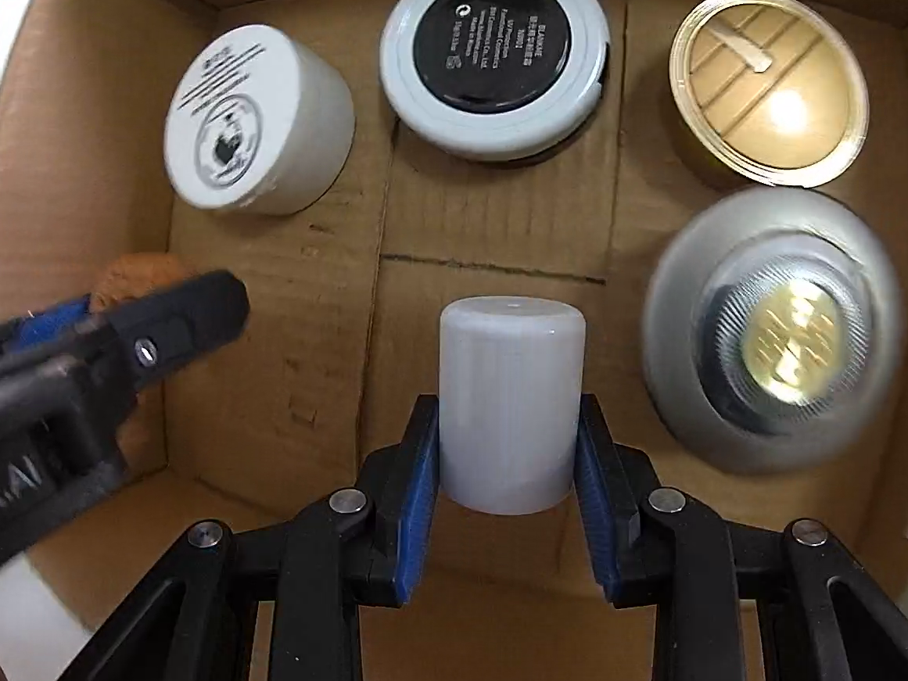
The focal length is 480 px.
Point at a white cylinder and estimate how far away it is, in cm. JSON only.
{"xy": [508, 402], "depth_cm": 9.5}
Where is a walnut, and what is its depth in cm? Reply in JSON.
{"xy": [141, 275], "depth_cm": 12.0}
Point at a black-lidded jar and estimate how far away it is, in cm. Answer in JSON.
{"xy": [497, 54], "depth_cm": 13.3}
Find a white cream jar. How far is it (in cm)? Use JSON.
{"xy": [258, 120], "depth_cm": 13.4}
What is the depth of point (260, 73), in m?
0.133
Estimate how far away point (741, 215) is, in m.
0.095
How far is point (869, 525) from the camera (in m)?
0.126
